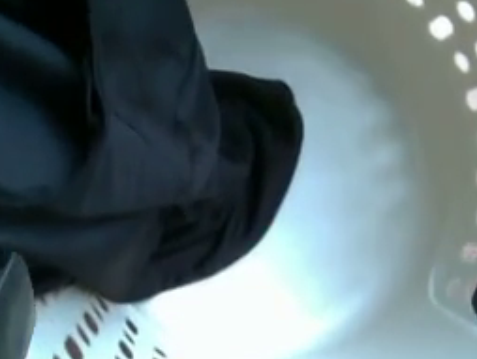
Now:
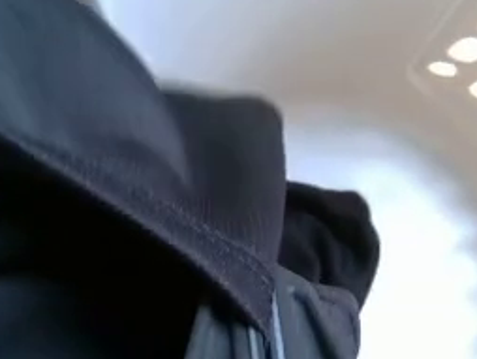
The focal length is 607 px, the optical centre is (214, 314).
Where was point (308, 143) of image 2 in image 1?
[240, 42]
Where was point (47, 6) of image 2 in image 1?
out of view
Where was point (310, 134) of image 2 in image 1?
[241, 34]
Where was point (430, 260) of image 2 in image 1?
[348, 143]
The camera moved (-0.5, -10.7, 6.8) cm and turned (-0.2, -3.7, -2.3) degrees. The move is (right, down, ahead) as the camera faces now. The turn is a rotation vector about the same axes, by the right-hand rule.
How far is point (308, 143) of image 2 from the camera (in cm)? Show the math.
In image 1: (240, 42)
Lens distortion: small
Without the rotation = (240, 42) rotated by (0.2, 3.7, 2.3) degrees = (291, 40)
Parallax in y = 40 - 143 = -103 px
Pixels from centre = 40 - 314 = -274 px
Depth = (focal length * move down - pixels from centre * move ahead) / parallax = (607 * (-10.7) - (-274) * 6.8) / (-103) = (-6494.9 - (-1863.2)) / (-103) = -4631.7 / (-103) = 45.0 cm
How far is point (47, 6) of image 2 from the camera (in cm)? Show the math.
In image 1: out of view, so can't triangulate
Depth ≈ 14.7 cm
